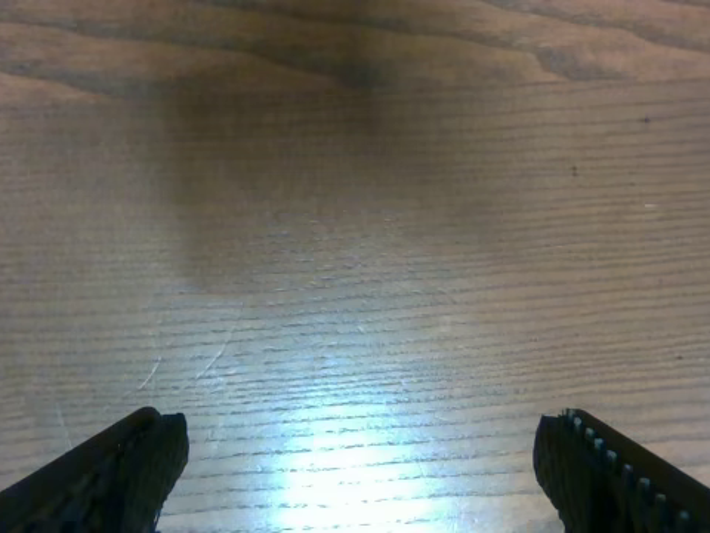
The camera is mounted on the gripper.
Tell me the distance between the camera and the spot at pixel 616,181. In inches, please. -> 7.9
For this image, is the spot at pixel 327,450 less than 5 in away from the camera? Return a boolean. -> false
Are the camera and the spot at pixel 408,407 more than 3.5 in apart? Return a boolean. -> true
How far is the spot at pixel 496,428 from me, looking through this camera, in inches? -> 8.1
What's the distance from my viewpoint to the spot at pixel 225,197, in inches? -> 7.1
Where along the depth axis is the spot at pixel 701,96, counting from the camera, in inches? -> 8.0
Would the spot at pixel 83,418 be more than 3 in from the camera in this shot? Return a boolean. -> true
